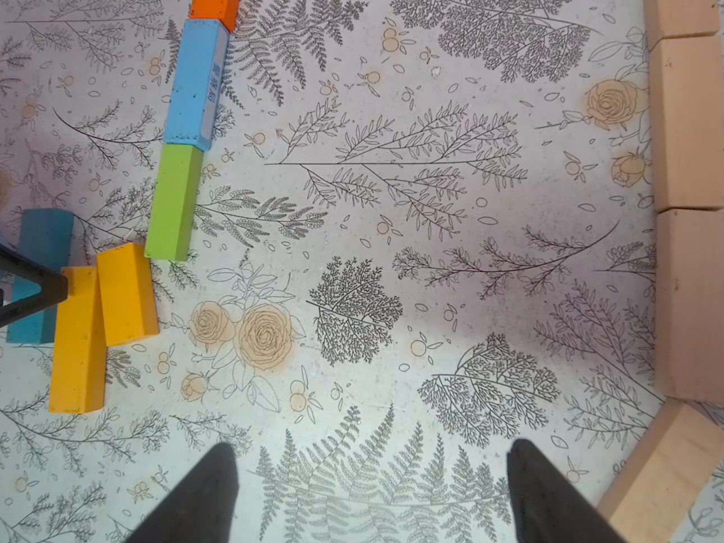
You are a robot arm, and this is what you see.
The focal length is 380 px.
To line the hand up with the tan blocks, how far left or right, and how far up or down? (in inches) Answer in a sentence.
Aiming the tool tip at the tan blocks without moving forward requires 6.7 inches to the right and 2.2 inches up.

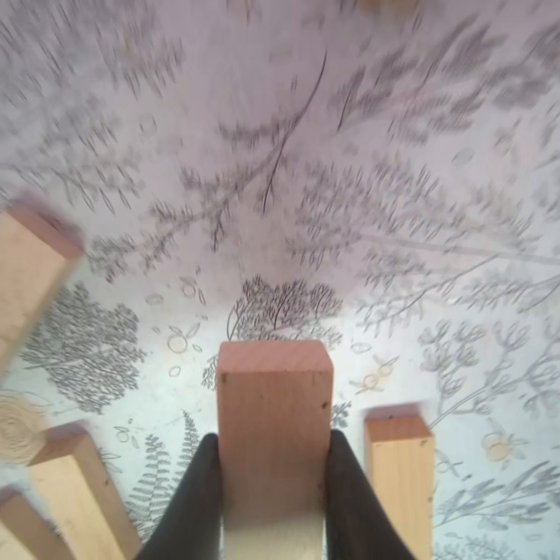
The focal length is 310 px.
To line the hand up with the plain tan rectangular wooden bar at column 274, row 388, how far left or right, and how far up or down? (in inches) Answer in a sentence.
Aiming the tool tip at the plain tan rectangular wooden bar at column 274, row 388 without moving forward requires 0.0 inches to the right and 1.3 inches up.

